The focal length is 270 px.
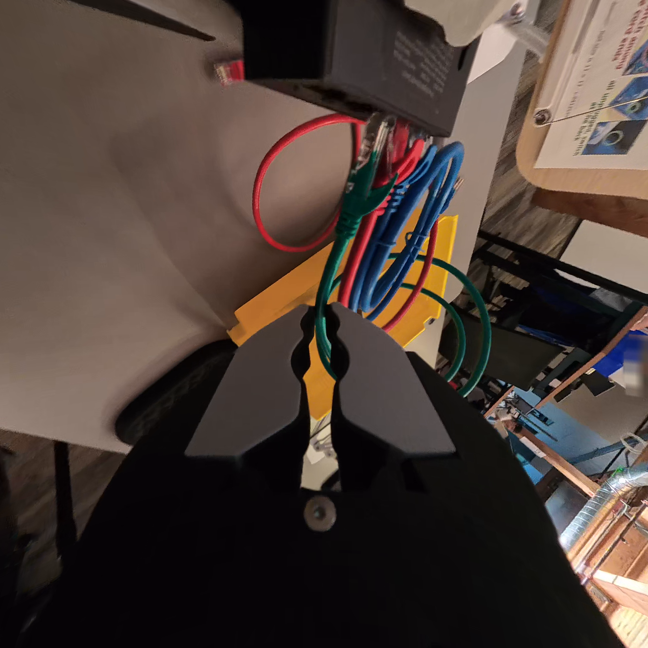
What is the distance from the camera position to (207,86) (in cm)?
20.0

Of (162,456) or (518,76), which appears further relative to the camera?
(518,76)

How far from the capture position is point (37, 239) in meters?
0.194

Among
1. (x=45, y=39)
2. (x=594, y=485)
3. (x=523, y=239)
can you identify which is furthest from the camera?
(x=594, y=485)

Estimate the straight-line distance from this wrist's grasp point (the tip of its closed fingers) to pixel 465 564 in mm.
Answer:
114

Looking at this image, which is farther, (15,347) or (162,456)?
(15,347)

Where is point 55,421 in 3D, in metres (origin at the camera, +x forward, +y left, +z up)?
(0.279, 0.276, -0.100)

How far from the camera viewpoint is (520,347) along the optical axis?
1173 mm

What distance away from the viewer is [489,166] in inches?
19.26

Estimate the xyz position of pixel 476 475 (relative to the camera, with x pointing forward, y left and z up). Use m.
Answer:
(0.060, -0.033, -0.033)

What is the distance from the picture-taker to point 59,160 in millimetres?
179

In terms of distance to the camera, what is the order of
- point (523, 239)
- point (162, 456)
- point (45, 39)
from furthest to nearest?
point (523, 239) → point (45, 39) → point (162, 456)

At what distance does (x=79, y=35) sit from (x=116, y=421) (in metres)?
0.345

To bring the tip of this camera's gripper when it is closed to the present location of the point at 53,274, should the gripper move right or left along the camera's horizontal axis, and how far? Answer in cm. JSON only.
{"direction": "left", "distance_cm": 20.9}

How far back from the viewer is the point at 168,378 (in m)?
0.328

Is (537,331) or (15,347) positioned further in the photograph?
(537,331)

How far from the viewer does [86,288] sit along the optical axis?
0.753 ft

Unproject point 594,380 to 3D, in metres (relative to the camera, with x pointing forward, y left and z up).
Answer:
(2.212, -2.201, -0.460)

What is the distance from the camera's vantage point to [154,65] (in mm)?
179

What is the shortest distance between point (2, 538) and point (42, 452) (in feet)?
2.626

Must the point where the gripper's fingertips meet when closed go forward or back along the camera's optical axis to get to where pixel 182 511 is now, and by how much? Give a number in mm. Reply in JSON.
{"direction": "back", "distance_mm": 91}

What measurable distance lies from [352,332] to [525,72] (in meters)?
2.203

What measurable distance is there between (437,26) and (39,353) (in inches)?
13.31

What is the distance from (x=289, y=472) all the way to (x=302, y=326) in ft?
0.809

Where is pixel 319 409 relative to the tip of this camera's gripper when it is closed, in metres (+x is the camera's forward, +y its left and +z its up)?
(0.298, 0.006, -0.145)

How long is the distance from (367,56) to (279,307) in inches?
10.46

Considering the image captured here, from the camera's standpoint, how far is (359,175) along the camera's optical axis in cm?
9.0
